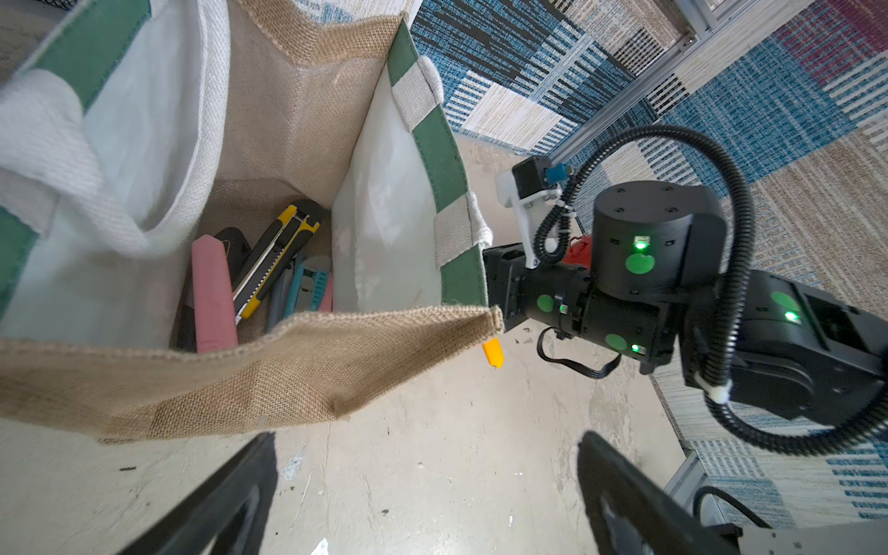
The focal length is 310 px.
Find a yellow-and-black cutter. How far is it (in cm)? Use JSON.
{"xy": [291, 230], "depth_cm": 33.8}
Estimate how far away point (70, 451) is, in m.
0.214
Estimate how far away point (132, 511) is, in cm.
21.8
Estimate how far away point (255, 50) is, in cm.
20.5
